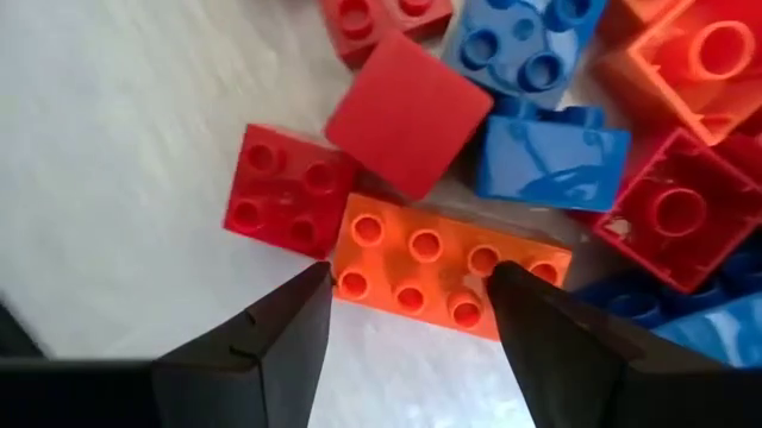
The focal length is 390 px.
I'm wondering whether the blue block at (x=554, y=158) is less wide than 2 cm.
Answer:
No
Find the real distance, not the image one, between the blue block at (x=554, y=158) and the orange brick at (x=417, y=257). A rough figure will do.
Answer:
4 cm
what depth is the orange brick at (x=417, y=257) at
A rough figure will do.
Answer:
10 cm
